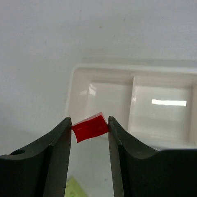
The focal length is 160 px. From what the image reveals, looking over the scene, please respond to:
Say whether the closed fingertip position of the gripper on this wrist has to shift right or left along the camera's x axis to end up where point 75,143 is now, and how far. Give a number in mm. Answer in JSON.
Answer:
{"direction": "left", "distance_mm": 33}

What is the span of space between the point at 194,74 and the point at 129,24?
0.500ft

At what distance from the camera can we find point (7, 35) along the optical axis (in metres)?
0.37

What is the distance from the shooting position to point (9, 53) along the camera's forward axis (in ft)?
1.17

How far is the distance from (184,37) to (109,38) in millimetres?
123

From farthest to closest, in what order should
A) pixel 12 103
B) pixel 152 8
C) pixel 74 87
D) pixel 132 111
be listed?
pixel 12 103 → pixel 152 8 → pixel 132 111 → pixel 74 87

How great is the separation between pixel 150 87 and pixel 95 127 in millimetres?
149

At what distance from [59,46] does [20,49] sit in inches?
3.76

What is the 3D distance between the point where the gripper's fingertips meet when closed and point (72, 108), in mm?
99

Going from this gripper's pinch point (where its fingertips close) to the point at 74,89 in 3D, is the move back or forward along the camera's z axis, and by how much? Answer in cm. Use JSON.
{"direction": "forward", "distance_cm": 9.2}

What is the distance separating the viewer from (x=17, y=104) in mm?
331

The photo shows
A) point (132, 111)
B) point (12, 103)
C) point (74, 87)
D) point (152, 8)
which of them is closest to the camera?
point (74, 87)

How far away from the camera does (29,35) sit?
34.8 centimetres

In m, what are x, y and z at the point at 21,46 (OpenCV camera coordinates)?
(-0.169, -0.113, 0.350)

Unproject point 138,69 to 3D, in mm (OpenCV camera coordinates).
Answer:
(52, -37, 211)

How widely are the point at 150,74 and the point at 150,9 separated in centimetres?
14.1

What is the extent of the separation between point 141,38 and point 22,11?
0.28m

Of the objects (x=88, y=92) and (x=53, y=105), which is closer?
(x=88, y=92)

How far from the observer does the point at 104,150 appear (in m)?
0.27

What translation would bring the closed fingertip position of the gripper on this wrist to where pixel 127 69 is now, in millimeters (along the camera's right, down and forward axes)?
(46, -59, 67)

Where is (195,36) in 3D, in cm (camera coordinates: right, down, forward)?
(15.3, -9.8, 25.7)

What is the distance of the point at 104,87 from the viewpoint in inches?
11.04

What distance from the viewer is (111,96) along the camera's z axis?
0.904ft

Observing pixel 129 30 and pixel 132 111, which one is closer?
pixel 132 111

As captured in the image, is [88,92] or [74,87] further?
[88,92]

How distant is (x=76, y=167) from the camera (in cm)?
27.9

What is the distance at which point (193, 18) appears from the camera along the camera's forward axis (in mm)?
261
